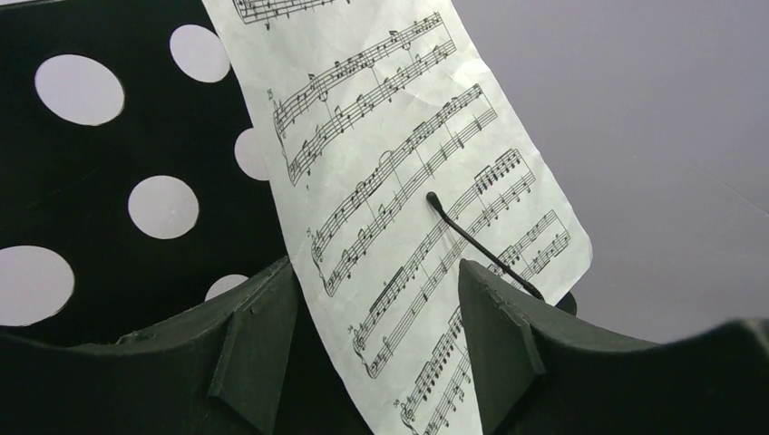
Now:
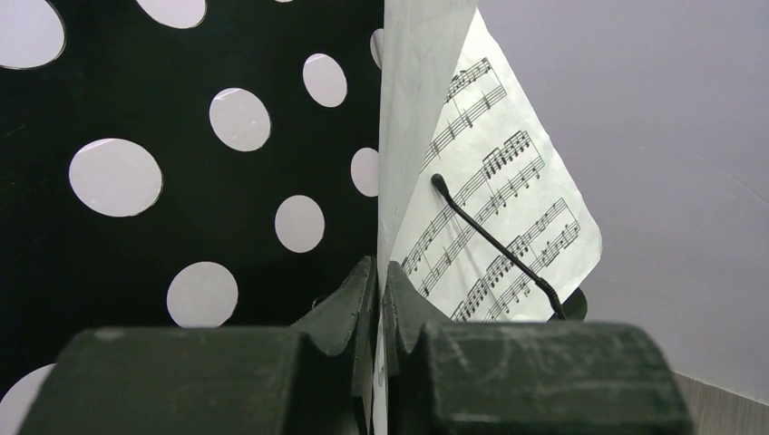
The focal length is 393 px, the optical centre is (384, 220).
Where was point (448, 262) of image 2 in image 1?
[444, 270]
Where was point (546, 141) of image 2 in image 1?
[537, 157]
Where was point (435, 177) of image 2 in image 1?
[430, 194]
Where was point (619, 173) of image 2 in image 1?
[618, 182]
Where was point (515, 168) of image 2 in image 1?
[506, 183]
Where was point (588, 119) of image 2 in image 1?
[585, 130]
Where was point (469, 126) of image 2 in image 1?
[461, 147]
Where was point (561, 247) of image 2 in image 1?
[552, 256]
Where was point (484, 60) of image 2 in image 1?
[475, 86]
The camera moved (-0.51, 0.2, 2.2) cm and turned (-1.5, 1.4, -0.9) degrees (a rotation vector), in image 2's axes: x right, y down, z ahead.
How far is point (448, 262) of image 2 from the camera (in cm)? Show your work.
Match in image 1: (444, 270)
Lens distortion: small
Corrected for the turn = (444, 270) rotated by (1.5, -1.4, 0.9) degrees = (433, 260)
Parallax in x = 433 - 448 = -15 px
Pixels from centre = 433 - 384 = 49 px
Depth = (focal length × move right - pixels from centre × move ahead) / parallax = (393 × (-0.51) - 49 × 2.2) / (-15) = (-200.43 - 107.8) / (-15) = -308.23 / (-15) = 20.5 cm
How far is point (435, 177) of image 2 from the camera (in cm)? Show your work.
Match in image 1: (430, 194)
Lens distortion: small
Corrected for the turn = (430, 194) rotated by (1.5, -1.4, 0.9) degrees = (421, 184)
Parallax in x = 421 - 435 = -14 px
Pixels from centre = 421 - 384 = 37 px
Depth = (focal length × move right - pixels from centre × move ahead) / parallax = (393 × (-0.51) - 37 × 2.2) / (-14) = (-200.43 - 81.4) / (-14) = -281.83 / (-14) = 20.1 cm
